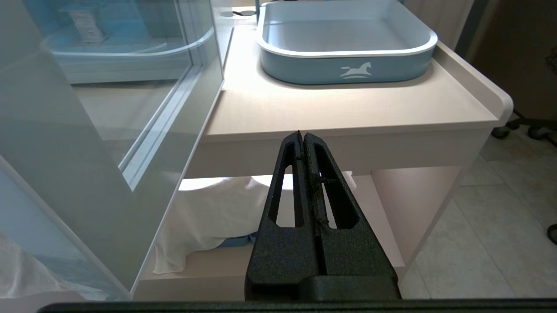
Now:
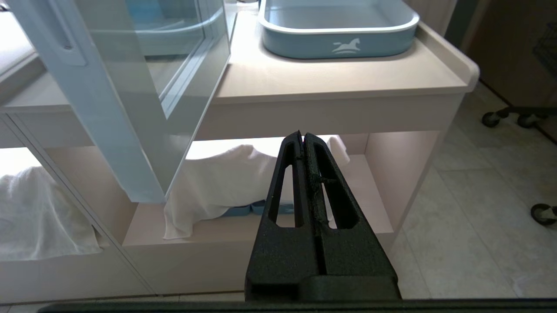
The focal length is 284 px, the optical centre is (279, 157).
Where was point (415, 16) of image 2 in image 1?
[433, 36]
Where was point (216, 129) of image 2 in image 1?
[208, 167]
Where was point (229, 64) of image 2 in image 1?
[222, 91]
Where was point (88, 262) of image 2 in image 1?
[72, 297]
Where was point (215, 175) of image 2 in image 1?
[209, 206]
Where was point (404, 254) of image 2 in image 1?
[413, 280]
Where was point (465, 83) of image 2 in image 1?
[496, 117]
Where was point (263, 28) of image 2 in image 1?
[262, 49]
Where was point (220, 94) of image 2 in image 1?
[211, 130]
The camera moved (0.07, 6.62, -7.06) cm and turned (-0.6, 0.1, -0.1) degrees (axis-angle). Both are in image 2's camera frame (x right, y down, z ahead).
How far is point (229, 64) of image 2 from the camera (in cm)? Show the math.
In image 1: (222, 91)
Lens distortion: small
With the camera's turn undone = (222, 91) rotated by (0.6, -0.1, 0.1) degrees = (221, 88)
Parallax in y = 88 − 64 = 24 px
Pixels from centre = 88 − 157 = -69 px
Depth = (focal length × move down − pixels from centre × move ahead) ÷ parallax = (284 × 6.62 − (-69) × (-7.06)) ÷ 24 = (1880.08 − 487.14) ÷ 24 = 1392.94 ÷ 24 = 58.0 cm
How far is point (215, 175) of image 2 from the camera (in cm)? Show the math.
In image 1: (209, 206)
Lens distortion: small
With the camera's turn undone = (209, 206) rotated by (0.6, -0.1, 0.1) degrees = (209, 203)
Parallax in y = 203 − 175 = 28 px
Pixels from centre = 203 − 157 = 46 px
Depth = (focal length × move down − pixels from centre × move ahead) ÷ parallax = (284 × 6.62 − 46 × (-7.06)) ÷ 28 = (1880.08 − (-324.76)) ÷ 28 = 2204.84 ÷ 28 = 78.7 cm
